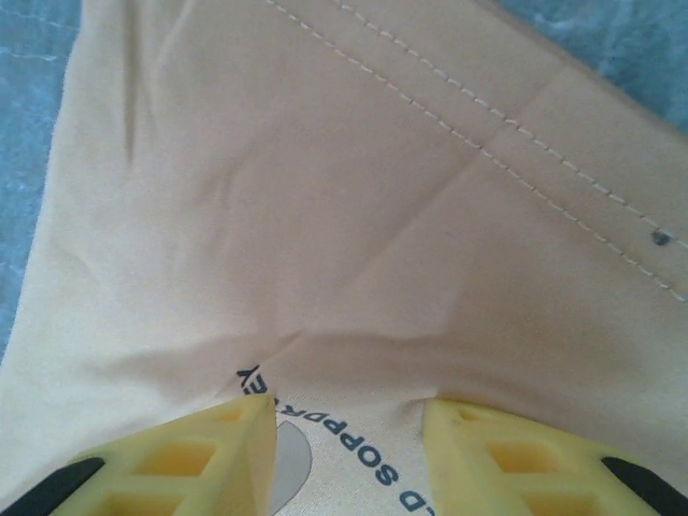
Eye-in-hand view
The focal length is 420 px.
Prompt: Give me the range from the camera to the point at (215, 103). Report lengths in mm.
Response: 93

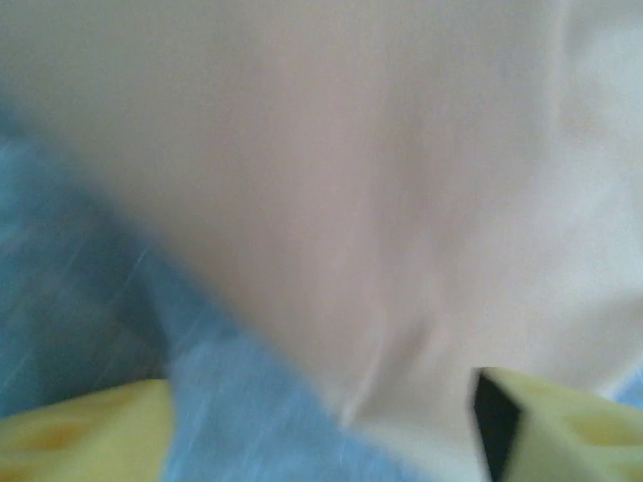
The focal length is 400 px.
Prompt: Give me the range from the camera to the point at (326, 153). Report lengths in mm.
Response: 102

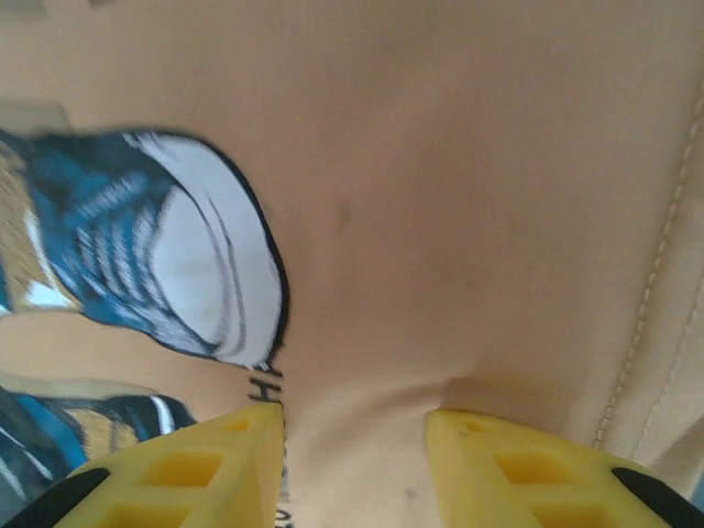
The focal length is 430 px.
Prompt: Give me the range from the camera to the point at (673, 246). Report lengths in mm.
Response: 66

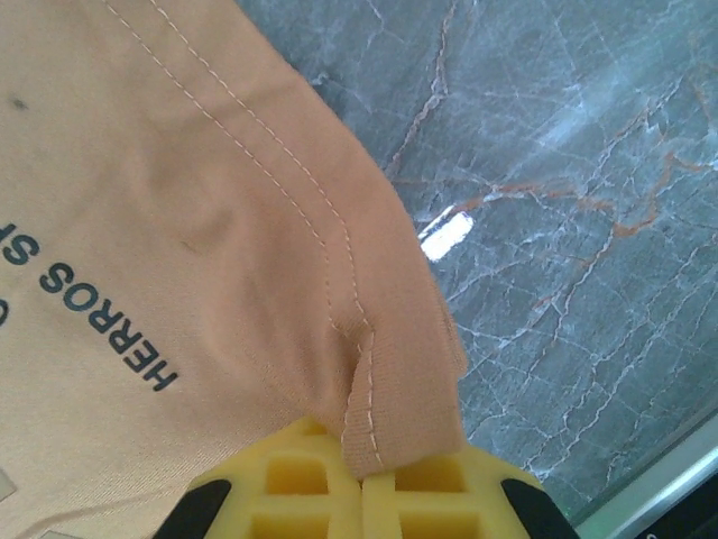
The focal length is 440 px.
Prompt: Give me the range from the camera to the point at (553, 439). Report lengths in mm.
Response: 143

